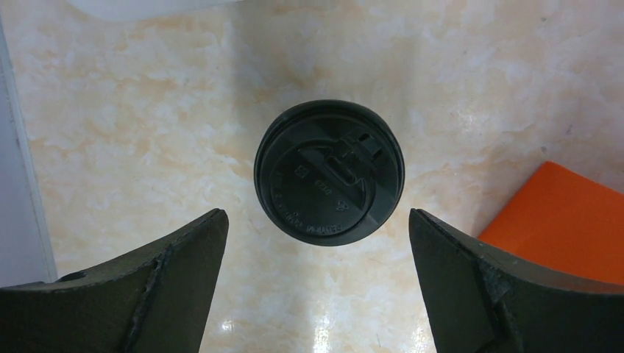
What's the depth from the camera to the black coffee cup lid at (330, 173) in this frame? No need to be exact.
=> Approximately 0.18 metres
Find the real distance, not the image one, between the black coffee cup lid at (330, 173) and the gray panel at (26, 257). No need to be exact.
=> Approximately 0.38 metres
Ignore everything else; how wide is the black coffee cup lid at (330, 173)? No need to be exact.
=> Approximately 0.09 metres
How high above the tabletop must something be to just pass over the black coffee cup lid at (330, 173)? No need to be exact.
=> Approximately 0.12 metres
